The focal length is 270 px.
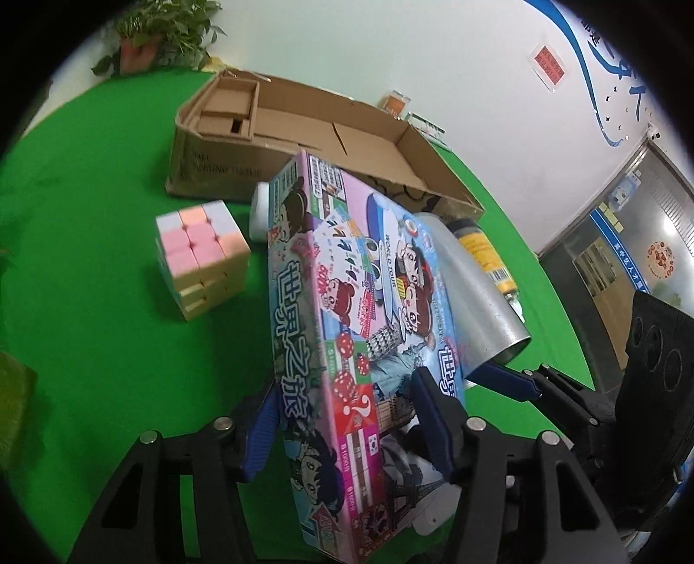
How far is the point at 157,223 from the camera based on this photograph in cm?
13.7

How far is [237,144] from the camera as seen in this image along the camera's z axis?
19.0cm

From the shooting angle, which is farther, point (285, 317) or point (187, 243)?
point (187, 243)

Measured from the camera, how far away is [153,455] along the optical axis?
0.050 metres

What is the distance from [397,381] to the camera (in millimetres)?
114

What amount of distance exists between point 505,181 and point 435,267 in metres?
1.538

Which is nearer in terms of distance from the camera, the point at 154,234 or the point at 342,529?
the point at 342,529

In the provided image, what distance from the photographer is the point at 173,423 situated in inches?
4.96

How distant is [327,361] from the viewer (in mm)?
87

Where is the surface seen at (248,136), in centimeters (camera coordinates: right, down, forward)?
(-9.6, -15.7, 21.0)

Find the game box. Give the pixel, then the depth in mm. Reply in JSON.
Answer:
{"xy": [347, 330], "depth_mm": 99}

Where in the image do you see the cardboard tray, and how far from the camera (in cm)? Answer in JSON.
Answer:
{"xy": [304, 130], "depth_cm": 41.0}

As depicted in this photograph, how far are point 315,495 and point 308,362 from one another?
0.172 ft

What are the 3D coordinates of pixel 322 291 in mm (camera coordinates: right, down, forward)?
(-9, -3, 96)

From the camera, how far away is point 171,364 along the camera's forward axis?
146 mm

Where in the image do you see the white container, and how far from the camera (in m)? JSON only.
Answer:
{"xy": [259, 213], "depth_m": 0.198}

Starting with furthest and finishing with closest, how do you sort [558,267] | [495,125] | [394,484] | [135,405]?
[558,267] > [495,125] > [135,405] > [394,484]

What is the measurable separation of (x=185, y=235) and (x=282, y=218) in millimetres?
78

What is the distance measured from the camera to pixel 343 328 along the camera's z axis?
98 millimetres

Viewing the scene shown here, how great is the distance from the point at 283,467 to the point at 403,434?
88 millimetres
